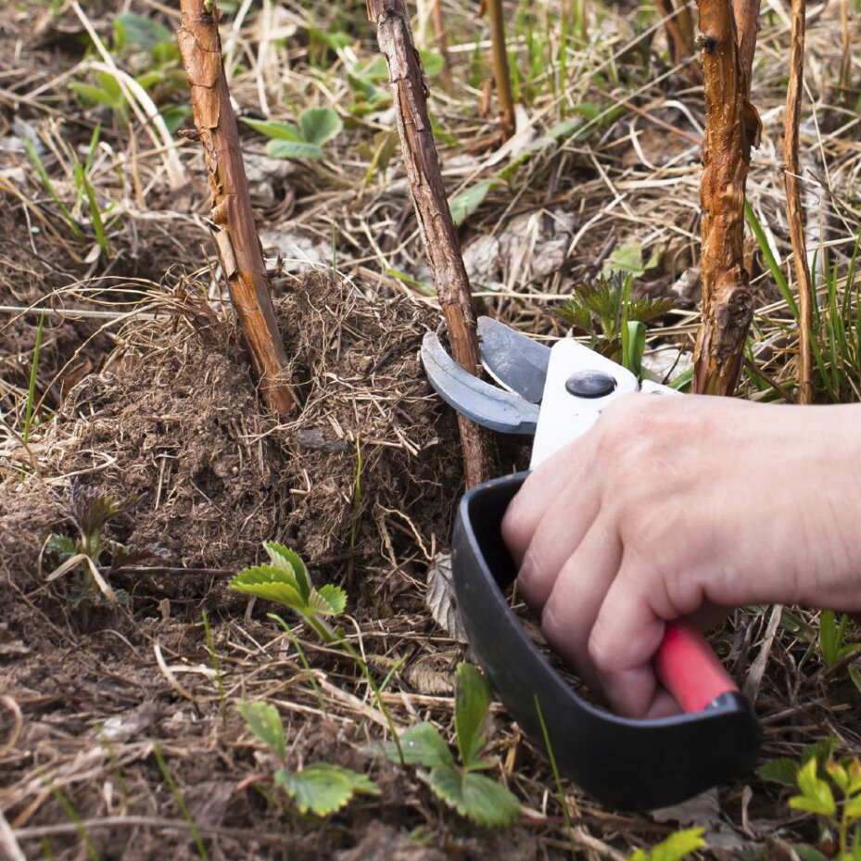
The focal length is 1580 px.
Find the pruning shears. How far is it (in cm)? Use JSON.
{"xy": [503, 639], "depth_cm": 51.0}
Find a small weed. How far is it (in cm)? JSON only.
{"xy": [308, 604], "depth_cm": 56.9}
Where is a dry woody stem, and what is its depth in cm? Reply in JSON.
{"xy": [791, 142], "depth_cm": 62.2}
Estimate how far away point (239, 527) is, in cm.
61.3
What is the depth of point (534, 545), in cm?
53.9
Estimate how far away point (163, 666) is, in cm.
55.2
